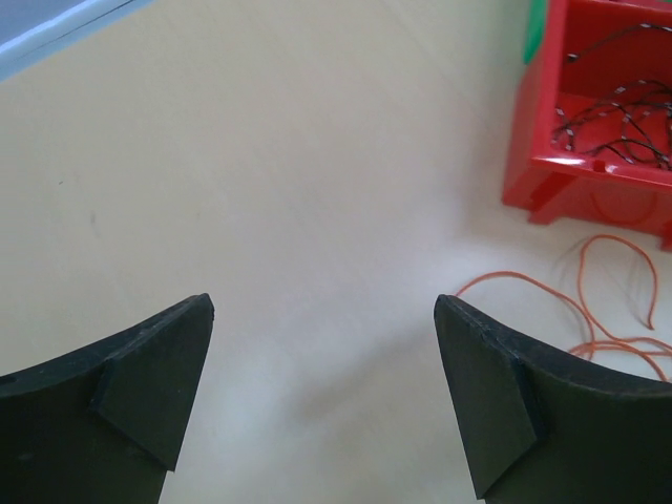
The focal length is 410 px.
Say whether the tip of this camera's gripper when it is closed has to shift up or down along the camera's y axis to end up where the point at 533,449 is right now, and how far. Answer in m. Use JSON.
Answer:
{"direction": "down", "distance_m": 0.020}

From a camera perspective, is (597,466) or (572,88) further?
(572,88)

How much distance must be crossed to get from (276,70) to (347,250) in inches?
6.24

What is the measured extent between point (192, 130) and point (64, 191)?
0.350 ft

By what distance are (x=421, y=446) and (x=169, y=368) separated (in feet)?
0.624

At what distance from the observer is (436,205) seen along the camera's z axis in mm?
291

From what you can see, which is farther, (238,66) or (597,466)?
(238,66)

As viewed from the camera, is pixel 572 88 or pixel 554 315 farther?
pixel 572 88

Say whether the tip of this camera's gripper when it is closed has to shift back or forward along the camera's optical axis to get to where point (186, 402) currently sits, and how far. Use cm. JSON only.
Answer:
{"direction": "back", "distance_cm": 2.3}

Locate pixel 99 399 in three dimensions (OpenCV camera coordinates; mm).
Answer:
(-48, 28, 81)

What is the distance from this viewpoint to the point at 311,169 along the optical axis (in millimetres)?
302

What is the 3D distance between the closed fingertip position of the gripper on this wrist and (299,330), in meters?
0.130

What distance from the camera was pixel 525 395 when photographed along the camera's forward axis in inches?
3.18

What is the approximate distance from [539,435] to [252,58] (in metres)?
0.337

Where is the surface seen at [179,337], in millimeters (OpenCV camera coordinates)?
(-47, 24, 121)

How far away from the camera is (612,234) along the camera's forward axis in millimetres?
279

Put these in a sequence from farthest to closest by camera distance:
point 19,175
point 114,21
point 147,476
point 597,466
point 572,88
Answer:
1. point 114,21
2. point 19,175
3. point 572,88
4. point 147,476
5. point 597,466

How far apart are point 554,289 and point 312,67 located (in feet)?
0.800

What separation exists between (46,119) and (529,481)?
1.301 ft

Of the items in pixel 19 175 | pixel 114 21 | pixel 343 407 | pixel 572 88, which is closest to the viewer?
pixel 343 407

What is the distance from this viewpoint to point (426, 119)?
308 millimetres

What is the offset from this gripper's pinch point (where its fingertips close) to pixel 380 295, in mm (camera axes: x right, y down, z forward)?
(34, 9, 127)

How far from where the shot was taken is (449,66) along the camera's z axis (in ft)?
1.045

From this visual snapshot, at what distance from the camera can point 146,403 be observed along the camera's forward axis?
101 mm

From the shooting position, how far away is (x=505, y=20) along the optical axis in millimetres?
327

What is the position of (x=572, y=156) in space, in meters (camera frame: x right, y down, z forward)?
(0.122, -0.052, 0.212)

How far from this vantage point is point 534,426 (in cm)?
7.7
